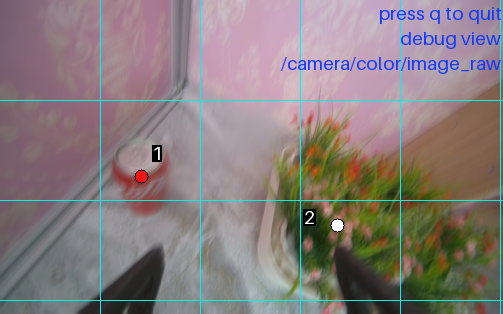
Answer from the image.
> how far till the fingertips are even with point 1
I'd say 10.9 cm.
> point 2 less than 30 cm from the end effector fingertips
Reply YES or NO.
YES.
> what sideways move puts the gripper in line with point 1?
About 12.5 cm left.
